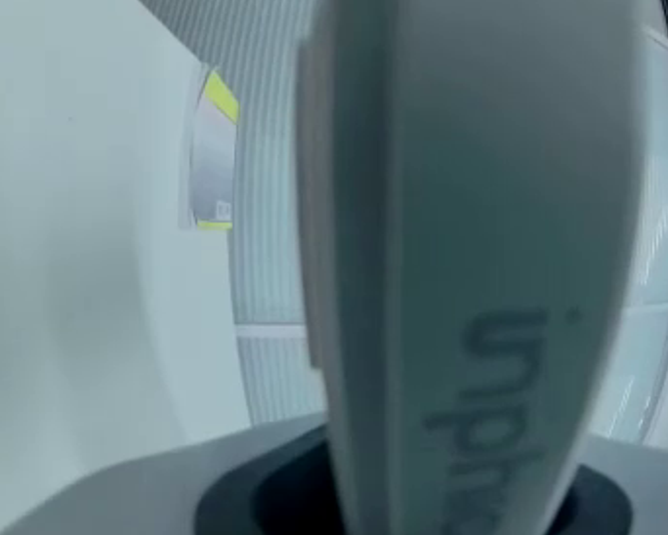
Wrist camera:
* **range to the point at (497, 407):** 3.9 cm
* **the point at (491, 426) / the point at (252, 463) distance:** 6.0 cm
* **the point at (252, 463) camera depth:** 7.0 cm
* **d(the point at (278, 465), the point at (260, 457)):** 0.6 cm
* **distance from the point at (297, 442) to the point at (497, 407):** 6.1 cm
